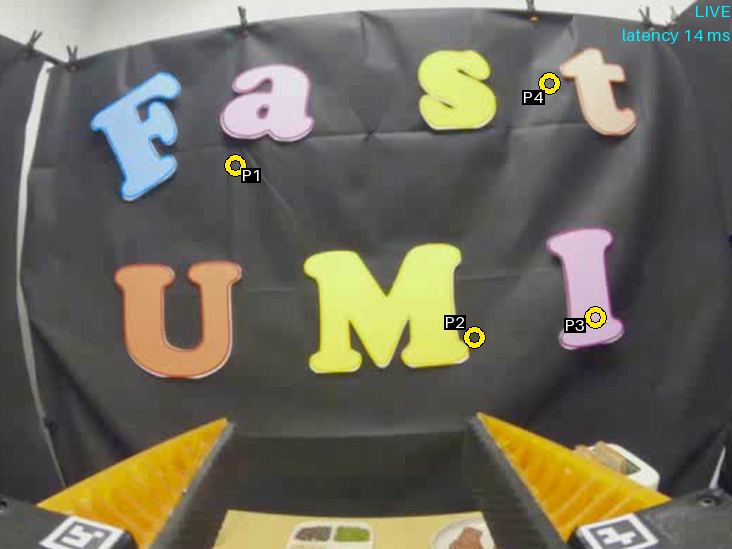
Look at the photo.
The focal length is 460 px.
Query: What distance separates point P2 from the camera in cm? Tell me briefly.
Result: 98.8 cm from the camera.
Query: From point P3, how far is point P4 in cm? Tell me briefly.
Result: 71.4 cm or so.
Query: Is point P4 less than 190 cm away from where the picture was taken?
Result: yes
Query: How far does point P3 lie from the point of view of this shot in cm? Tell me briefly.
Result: About 95.7 cm from the camera.
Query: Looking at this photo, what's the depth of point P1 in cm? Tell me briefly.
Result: Roughly 103.9 cm.
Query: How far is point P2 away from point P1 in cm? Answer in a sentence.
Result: I'd say 73.5 cm.
